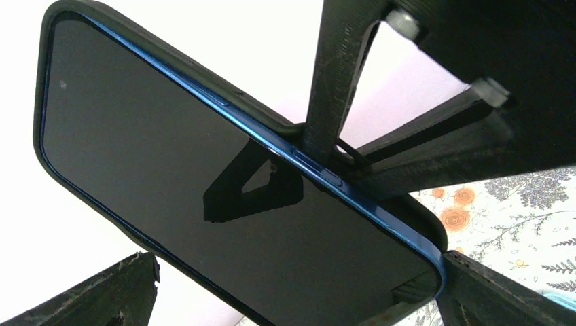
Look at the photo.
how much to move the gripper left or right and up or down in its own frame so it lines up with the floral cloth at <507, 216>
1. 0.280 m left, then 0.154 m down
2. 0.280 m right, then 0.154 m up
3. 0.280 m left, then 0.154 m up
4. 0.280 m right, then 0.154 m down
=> 4. 0.280 m right, then 0.154 m down
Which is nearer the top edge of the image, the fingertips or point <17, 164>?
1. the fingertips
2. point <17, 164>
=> 2. point <17, 164>
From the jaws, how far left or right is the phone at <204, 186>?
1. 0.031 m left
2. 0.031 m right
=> 1. 0.031 m left
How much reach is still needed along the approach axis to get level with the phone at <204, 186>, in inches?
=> 0.6 in
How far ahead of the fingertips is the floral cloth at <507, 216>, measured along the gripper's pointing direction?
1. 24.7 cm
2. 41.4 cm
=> 1. 24.7 cm
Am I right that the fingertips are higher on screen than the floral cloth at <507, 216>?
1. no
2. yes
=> 1. no
